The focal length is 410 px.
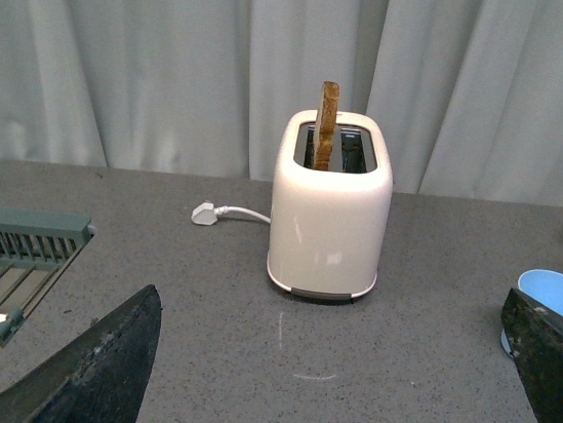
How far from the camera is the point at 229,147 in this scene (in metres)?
0.732

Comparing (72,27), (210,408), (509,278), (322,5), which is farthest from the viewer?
(72,27)

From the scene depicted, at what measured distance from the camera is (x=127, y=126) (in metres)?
0.740

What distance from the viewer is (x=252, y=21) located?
0.609 meters

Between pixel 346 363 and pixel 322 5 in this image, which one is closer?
pixel 346 363

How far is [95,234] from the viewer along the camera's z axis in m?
0.596

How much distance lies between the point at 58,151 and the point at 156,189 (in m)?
0.219

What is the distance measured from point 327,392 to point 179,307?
0.638ft

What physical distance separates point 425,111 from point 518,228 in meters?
0.243

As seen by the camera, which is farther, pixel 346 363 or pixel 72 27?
pixel 72 27

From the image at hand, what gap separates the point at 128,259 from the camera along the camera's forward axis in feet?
1.797

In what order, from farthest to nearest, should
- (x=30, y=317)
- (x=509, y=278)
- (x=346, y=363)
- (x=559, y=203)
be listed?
(x=559, y=203) > (x=509, y=278) > (x=30, y=317) > (x=346, y=363)

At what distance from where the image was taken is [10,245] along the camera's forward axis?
621mm

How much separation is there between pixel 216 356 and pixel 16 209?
1.375 ft

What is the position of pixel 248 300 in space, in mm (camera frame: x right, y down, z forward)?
(-39, 106, 489)

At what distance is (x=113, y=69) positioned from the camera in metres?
0.685

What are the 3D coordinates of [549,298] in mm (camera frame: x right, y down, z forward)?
(291, 94, 432)

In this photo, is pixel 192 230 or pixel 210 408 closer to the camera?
pixel 210 408

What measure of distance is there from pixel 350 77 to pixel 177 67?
0.275m

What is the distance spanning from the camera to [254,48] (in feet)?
2.060

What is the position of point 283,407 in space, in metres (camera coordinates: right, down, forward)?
(0.002, 0.182, 0.375)

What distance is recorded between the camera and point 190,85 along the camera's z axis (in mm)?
679

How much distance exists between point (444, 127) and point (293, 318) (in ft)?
1.297
